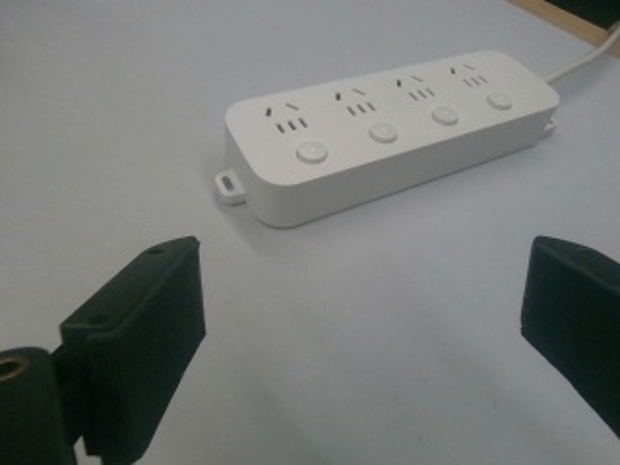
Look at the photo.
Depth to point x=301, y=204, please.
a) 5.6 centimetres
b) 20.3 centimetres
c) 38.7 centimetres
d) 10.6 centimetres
b
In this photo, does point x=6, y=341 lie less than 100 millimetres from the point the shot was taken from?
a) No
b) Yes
a
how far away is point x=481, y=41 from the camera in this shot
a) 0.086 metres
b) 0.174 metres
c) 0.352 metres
c
